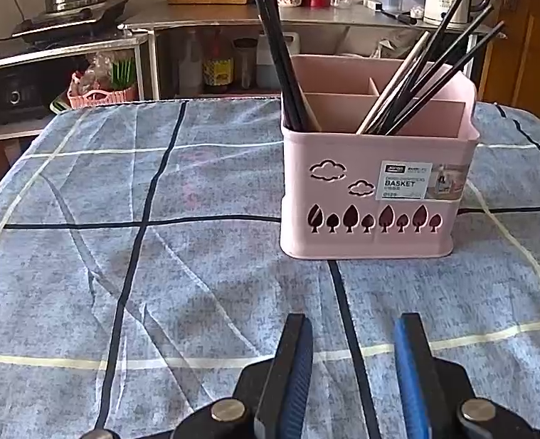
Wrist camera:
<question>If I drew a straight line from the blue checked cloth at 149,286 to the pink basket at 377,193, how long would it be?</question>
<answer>The estimated distance from the pink basket at 377,193 to the blue checked cloth at 149,286 is 190 mm.</answer>
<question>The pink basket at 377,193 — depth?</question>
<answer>Along the camera's viewing axis, the pink basket at 377,193 is 324 mm out.</answer>
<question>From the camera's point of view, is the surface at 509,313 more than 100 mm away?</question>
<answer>Yep</answer>
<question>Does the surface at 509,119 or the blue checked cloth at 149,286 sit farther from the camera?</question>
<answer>Out of the surface at 509,119 and the blue checked cloth at 149,286, the one further from the camera is the surface at 509,119.</answer>
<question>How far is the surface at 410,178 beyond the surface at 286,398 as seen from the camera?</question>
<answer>The front-to-back separation from the surface at 286,398 back to the surface at 410,178 is 230 mm.</answer>
